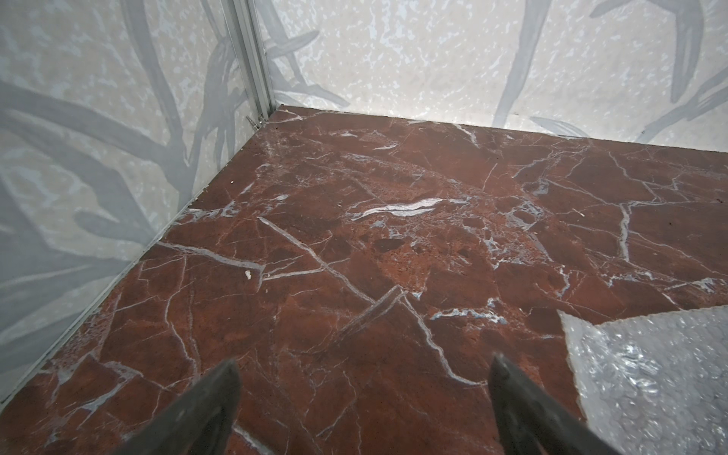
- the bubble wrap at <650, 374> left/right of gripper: right
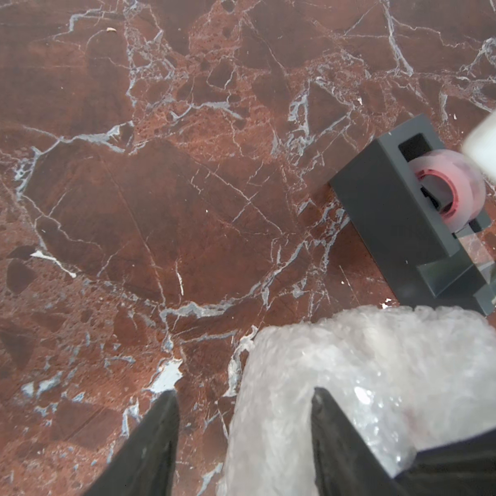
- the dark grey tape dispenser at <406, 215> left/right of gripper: right
